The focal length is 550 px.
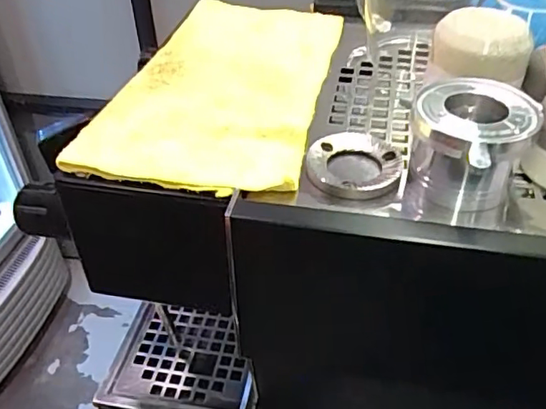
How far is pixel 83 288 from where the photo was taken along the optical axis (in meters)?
1.998

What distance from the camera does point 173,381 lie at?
1.840 feet

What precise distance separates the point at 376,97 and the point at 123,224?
312 mm

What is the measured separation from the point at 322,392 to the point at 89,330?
5.017 ft

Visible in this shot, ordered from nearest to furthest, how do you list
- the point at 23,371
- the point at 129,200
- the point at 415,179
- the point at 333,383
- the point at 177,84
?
the point at 415,179
the point at 177,84
the point at 333,383
the point at 129,200
the point at 23,371

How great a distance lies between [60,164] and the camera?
1.173ft

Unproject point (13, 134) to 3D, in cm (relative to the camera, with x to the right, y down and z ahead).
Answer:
(-75.7, -20.4, 160.5)

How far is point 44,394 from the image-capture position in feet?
5.517

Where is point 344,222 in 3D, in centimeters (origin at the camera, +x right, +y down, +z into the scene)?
(4.0, 1.0, 30.6)

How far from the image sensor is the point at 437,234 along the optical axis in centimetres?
29.4

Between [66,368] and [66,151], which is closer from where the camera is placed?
[66,151]

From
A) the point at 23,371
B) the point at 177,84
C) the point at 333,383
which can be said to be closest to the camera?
the point at 177,84

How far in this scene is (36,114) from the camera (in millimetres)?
1585

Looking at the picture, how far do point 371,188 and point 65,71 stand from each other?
138.1 cm

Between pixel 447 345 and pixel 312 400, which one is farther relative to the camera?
pixel 312 400

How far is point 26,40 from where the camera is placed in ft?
4.816

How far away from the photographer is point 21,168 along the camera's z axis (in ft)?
5.464

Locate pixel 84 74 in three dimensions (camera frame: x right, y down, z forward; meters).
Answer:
(-0.520, -0.358, 1.511)

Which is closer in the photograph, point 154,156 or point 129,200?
point 154,156

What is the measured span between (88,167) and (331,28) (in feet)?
0.955

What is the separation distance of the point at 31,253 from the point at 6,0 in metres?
0.698

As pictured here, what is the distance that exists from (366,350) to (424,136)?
0.236 m

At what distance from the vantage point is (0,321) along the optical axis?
5.457 feet
